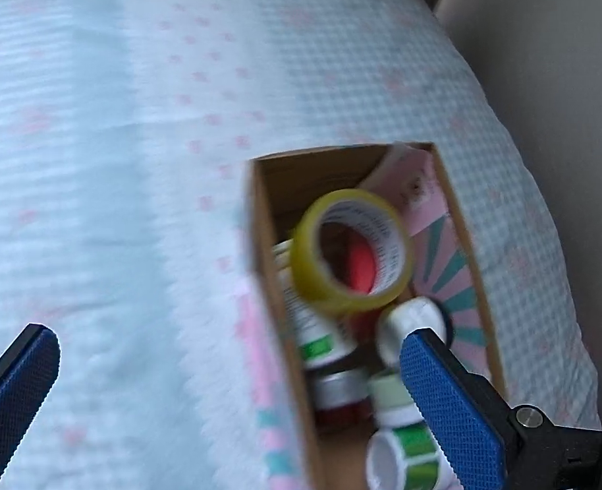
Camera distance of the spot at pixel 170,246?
Roughly 13.6 in.
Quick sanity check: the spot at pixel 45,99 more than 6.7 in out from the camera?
Yes.
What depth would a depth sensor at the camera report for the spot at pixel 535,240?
Roughly 18.9 in.
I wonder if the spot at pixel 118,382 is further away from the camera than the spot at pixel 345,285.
No.
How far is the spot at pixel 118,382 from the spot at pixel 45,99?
Roughly 11.8 in.
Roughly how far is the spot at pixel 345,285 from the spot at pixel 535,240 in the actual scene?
Roughly 12.1 in.
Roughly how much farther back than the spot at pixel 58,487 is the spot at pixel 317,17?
Roughly 9.3 in.
